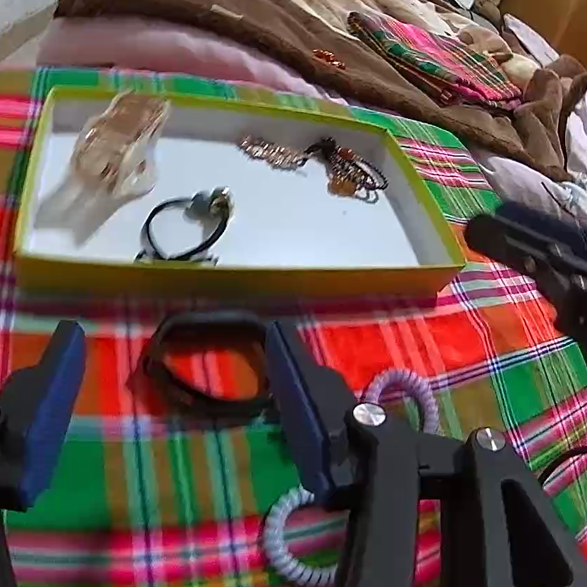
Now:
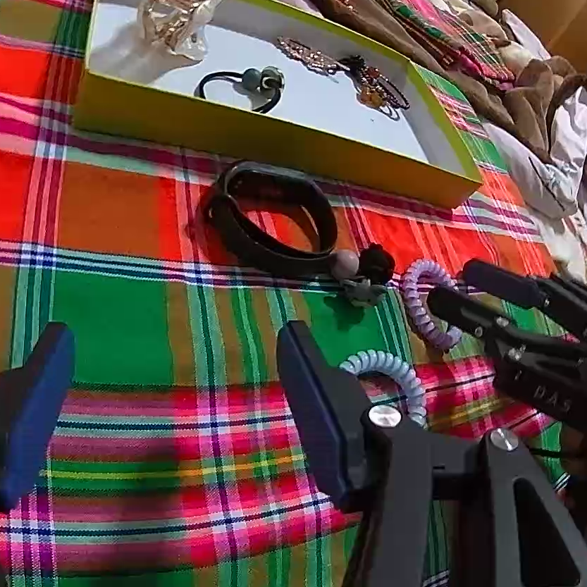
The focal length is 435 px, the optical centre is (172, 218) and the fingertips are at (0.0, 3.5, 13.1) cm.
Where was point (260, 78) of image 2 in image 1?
[209, 202]
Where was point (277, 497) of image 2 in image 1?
out of view
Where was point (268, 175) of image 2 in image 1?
[206, 322]
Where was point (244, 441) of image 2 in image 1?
[176, 570]
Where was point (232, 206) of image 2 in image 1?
[165, 367]
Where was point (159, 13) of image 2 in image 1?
[94, 160]
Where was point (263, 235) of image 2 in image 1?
[199, 389]
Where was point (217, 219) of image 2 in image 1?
[154, 374]
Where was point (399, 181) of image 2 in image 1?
[365, 288]
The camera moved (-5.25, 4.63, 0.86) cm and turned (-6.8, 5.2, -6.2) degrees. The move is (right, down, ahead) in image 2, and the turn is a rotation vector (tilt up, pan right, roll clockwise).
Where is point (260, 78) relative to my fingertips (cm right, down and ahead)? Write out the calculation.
Same point in image 1: (209, 202)
Lens distortion: small
With the camera's turn undone = (209, 202) rotated by (6.8, -5.2, 6.2) degrees = (174, 152)
Parallax in x = 174 - 260 = -86 px
Pixels from centre = 174 - 172 = 2 px
Depth = (focal length * move right - pixels from centre * move ahead) / parallax = (435 * (-5.25) - 2 * 0.86) / (-86) = (-2283.75 - 1.72) / (-86) = -2285.47 / (-86) = 26.6 cm
Right of the camera ≈ 5.7 cm
Down from the camera ≈ -9.0 cm
From the fingertips = (right, down, depth) - fingertips = (5.7, -9.0, 26.6) - (0.0, 3.5, 13.1) = (5.7, -12.5, 13.5) cm
If I closed now, would that point be between the fingertips? no
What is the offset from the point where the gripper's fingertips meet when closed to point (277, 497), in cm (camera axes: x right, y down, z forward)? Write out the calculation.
Same point in image 1: out of view, so can't triangulate
Depth by eye ≈ 13.0 cm
Right of the camera ≈ 3.8 cm
Down from the camera ≈ 10.0 cm
From the fingertips = (right, down, depth) - fingertips = (3.8, 10.0, 13.0) - (0.0, 3.5, 13.1) = (3.8, 6.5, -0.1) cm
If I closed now, would that point be between the fingertips? no
